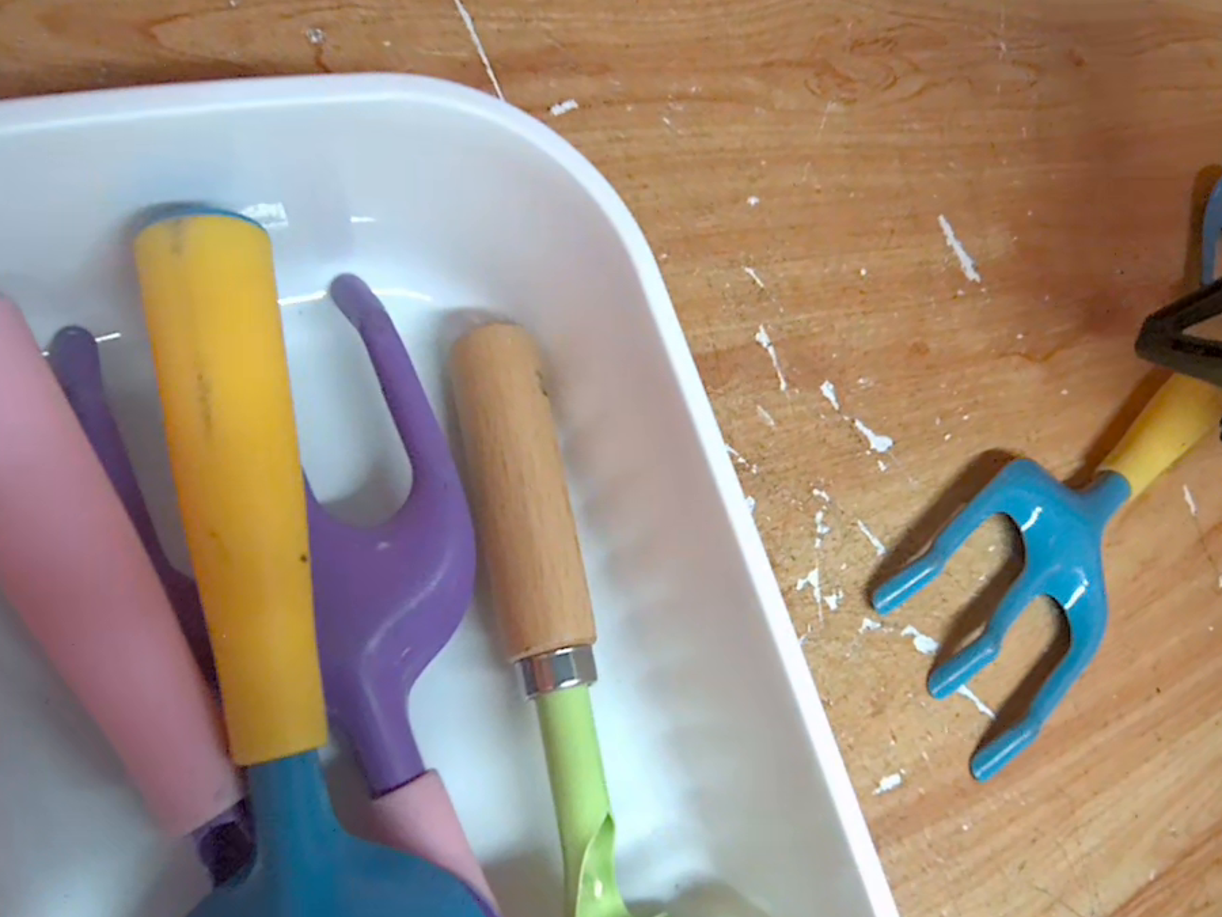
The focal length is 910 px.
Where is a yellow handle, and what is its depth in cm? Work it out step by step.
Location: (208, 260)
Edges: (196, 215), (291, 755)
Span in pixels = sqrt((291 - 196)^2 + (755 - 215)^2) = 548 px
Actual span: about 9.9 cm
Depth = focal length * actual span / span in pixels = 910 * 9.9 / 548 = 16.4 cm
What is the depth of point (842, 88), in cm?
34.0
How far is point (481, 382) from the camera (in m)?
0.225
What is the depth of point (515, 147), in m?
0.198
